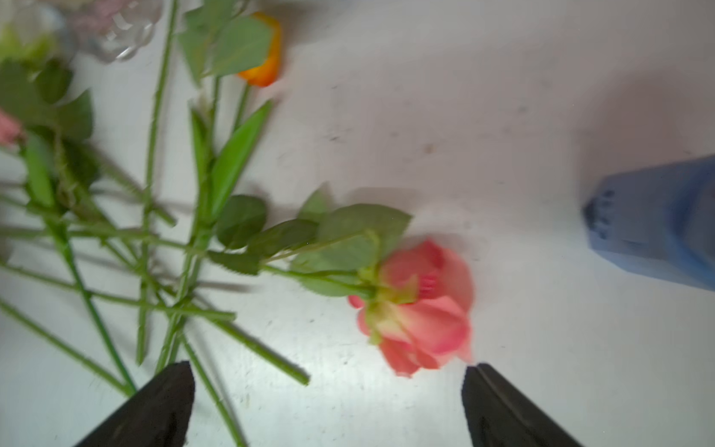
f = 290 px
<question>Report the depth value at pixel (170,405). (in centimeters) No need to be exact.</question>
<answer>approximately 8 centimeters</answer>
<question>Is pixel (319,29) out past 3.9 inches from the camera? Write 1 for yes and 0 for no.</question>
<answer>1</answer>
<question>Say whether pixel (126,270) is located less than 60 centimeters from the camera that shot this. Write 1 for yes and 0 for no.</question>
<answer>1</answer>
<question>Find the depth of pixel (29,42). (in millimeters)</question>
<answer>approximately 206 millimeters</answer>
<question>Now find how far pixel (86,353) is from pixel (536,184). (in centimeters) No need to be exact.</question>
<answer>approximately 39 centimeters</answer>
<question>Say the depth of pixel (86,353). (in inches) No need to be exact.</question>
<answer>approximately 10 inches</answer>
